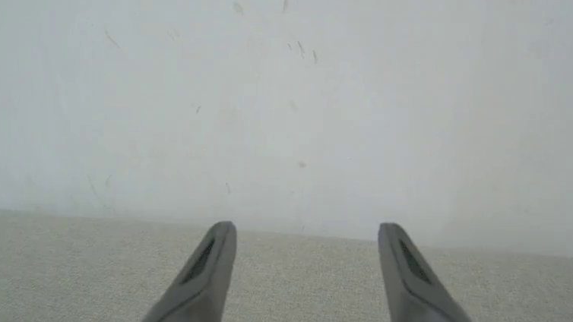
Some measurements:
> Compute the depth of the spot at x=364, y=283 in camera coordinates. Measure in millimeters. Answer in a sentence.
The spot at x=364, y=283 has a depth from the camera of 349mm.
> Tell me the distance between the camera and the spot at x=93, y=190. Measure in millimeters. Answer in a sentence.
The spot at x=93, y=190 sits 693mm from the camera.
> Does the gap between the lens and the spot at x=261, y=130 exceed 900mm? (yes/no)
no
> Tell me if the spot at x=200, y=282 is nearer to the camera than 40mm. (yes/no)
no
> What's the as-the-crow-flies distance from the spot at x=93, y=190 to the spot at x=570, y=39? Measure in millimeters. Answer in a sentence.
Measured point to point, the spot at x=93, y=190 and the spot at x=570, y=39 are 751mm apart.
